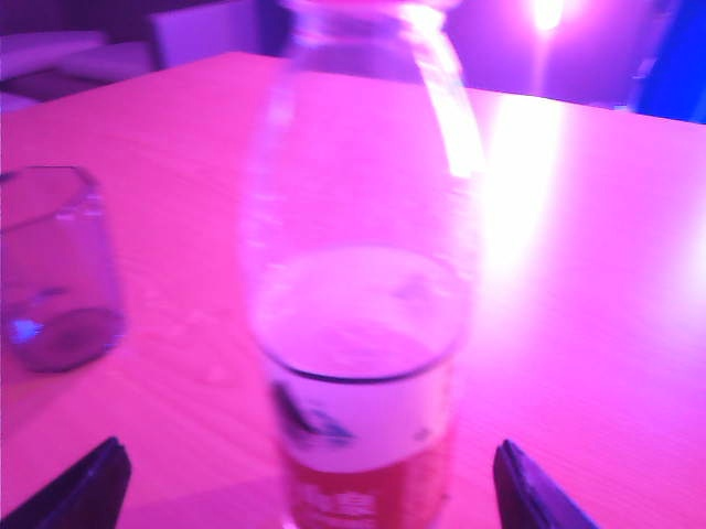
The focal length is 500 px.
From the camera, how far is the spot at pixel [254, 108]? approx. 74.1 cm
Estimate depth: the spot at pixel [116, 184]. approx. 53.3 cm
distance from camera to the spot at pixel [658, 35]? approx. 99.5 cm
